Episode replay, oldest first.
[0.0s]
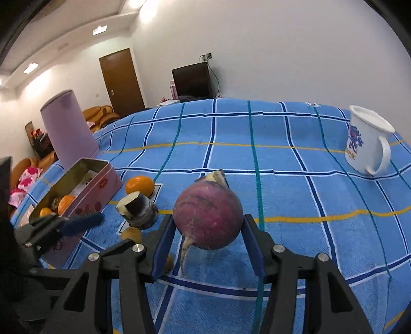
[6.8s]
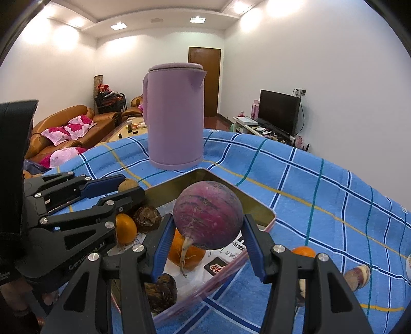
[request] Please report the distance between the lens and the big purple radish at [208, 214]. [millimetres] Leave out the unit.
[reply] 94
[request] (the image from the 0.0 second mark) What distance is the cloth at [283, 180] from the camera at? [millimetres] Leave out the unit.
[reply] 196
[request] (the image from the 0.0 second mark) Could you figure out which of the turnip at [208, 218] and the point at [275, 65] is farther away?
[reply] point at [275, 65]
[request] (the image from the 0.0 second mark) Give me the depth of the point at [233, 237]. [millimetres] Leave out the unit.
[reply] 100
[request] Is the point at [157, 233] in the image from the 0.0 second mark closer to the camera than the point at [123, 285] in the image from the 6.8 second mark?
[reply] No.
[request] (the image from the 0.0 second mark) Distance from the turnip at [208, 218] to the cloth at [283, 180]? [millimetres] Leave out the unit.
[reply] 146
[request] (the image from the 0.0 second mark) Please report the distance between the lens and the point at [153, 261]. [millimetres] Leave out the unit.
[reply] 69
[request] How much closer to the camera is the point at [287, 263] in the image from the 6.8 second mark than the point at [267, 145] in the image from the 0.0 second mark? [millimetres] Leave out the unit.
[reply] 208
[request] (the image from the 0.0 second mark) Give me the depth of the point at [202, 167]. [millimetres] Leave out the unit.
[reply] 242
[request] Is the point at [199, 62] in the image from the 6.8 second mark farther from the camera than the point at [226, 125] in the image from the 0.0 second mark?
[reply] Yes.
